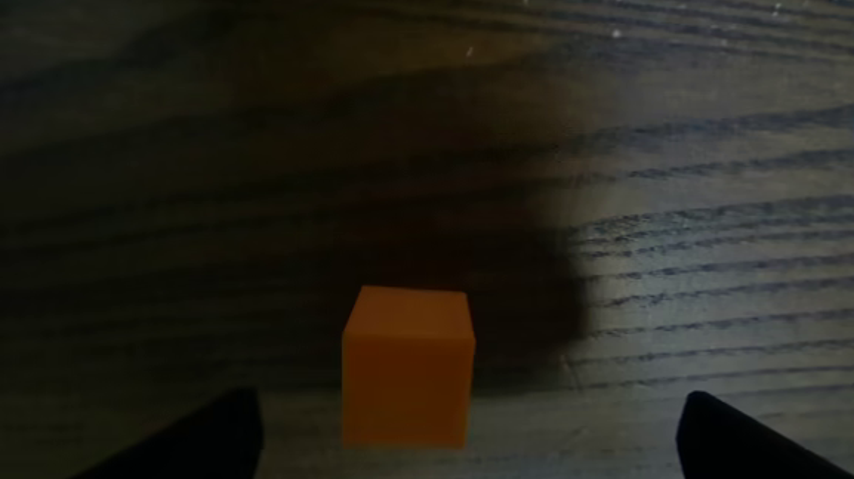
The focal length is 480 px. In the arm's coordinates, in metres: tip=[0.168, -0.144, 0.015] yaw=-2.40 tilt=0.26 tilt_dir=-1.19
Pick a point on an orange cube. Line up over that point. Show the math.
Orange cube: at (407, 364)
Spot straight below the gripper: (465, 419)
Gap right in the picture ≈ -0.011 m
Gap up in the picture ≈ 0.012 m
Picture right, in the arm's axes = (cos(yaw), sin(yaw)) = (cos(-2.40), sin(-2.40)) = (-0.737, -0.675)
Picture up, in the arm's axes = (-sin(yaw), cos(yaw)) = (0.675, -0.737)
Move = gap right × picture right + gap up × picture up = -0.011 × (-0.737, -0.675) + 0.012 × (0.675, -0.737) = (0.016, -0.001) m
New position = tip + move = (0.168, -0.144) + (0.016, -0.001) = (0.184, -0.145) m
Distance to move = √(0.016² + (-0.001)²) = 0.016 m
Lined up before the move (within 0.02 m)? 0.016 < 0.02, so yes
